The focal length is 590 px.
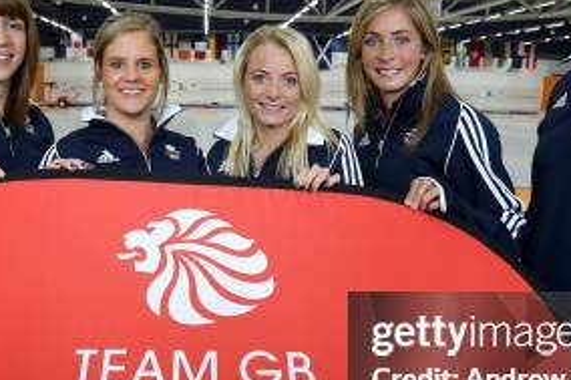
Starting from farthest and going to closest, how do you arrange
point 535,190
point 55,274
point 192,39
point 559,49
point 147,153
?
1. point 559,49
2. point 192,39
3. point 147,153
4. point 535,190
5. point 55,274

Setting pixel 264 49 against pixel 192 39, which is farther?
pixel 192 39

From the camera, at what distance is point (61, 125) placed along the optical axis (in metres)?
14.2

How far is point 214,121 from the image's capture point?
15.8 m

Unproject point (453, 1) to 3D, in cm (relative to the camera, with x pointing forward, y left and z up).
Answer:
(2323, -622, 706)

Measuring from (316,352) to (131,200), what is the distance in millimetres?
471

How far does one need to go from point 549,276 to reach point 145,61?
1177 mm

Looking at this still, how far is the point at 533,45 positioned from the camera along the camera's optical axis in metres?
27.2

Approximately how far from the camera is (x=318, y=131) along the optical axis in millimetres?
1752

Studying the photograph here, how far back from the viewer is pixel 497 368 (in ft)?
3.52

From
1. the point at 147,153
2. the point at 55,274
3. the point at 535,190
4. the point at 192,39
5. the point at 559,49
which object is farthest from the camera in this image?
the point at 559,49

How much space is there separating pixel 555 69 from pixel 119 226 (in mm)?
29675

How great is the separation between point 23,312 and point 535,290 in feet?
3.09

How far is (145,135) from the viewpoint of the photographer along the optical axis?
1.77 meters

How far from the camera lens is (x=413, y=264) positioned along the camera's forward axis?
3.88ft

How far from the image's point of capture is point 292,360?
102 centimetres

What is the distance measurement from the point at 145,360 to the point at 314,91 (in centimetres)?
102

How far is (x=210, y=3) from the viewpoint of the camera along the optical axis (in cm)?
1834

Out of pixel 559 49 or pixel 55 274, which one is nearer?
pixel 55 274

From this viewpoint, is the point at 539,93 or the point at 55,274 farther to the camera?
the point at 539,93

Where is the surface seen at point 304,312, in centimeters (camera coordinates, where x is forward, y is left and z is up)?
(109, -3, -23)

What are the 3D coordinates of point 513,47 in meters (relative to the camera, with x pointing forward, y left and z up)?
(27.03, -9.82, 6.16)

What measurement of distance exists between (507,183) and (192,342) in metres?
1.09
